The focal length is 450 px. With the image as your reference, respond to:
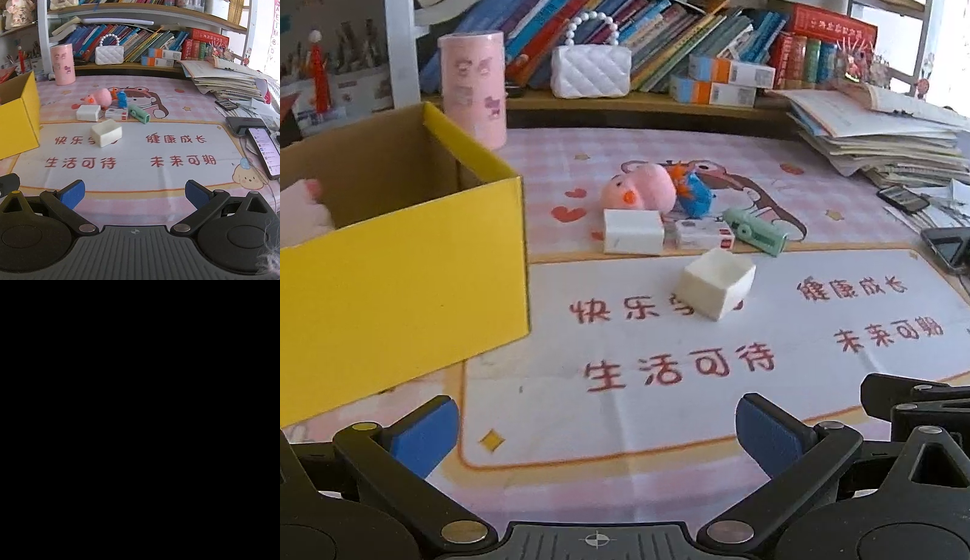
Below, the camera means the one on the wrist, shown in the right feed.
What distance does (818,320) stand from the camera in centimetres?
34.7

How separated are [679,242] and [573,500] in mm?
256

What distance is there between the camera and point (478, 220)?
232 mm

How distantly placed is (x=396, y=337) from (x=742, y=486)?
0.21 metres

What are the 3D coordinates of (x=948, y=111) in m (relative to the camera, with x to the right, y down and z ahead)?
(0.533, -0.276, 0.566)

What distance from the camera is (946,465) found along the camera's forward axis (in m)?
0.07

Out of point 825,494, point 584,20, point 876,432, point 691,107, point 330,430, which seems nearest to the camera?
point 825,494

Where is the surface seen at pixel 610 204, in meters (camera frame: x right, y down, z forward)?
(-0.014, -0.071, 0.419)

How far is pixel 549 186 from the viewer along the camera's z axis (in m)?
0.50

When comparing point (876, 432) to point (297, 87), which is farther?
point (297, 87)

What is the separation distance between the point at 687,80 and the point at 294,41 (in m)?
0.84

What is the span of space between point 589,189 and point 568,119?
0.28 metres

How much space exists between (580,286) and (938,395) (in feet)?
0.90

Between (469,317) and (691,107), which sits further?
(691,107)

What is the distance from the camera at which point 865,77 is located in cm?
72.8

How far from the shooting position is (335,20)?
700 mm

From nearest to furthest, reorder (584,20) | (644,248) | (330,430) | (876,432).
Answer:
1. (330,430)
2. (876,432)
3. (644,248)
4. (584,20)

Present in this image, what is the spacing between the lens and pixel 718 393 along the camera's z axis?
0.28 meters

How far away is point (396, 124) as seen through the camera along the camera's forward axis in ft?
1.16

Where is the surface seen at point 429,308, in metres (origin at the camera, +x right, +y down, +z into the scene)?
(-0.110, 0.016, 0.240)

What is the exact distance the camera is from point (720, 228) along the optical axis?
1.381ft

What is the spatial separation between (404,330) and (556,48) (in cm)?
54.6

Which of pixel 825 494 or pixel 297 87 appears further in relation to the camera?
pixel 297 87
